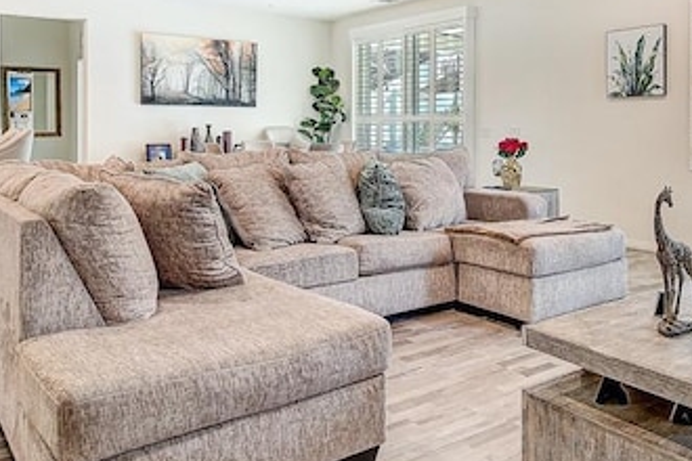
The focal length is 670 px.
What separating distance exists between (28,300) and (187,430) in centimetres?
65

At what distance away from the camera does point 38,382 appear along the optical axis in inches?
75.1

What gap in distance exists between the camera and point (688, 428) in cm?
180

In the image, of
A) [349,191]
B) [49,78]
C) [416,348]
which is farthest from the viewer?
[49,78]

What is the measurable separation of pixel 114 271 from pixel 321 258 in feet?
4.53

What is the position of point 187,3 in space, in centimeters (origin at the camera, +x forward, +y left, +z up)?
(839, 191, 281)

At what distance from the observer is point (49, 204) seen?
7.28 ft

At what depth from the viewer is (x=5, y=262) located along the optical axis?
7.73ft

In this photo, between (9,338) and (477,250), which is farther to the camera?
(477,250)

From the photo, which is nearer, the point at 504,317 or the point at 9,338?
the point at 9,338

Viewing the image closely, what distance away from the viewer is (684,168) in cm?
510

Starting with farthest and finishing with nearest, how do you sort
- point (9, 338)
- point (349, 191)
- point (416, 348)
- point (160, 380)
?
point (349, 191), point (416, 348), point (9, 338), point (160, 380)

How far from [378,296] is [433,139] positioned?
14.5 feet

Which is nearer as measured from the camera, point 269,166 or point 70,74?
point 269,166

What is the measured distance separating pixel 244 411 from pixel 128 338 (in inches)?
16.9

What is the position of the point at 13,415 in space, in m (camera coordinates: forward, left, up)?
(2.32, 0.99, -0.55)

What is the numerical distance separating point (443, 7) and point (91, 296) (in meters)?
6.16

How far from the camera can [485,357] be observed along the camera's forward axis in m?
3.23

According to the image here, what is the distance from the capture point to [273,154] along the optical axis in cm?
417

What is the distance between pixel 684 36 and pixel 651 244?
178 centimetres

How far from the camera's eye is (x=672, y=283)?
6.58ft

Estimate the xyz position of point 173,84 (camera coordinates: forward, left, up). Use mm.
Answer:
(8481, 2065, 1805)

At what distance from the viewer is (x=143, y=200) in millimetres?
2687
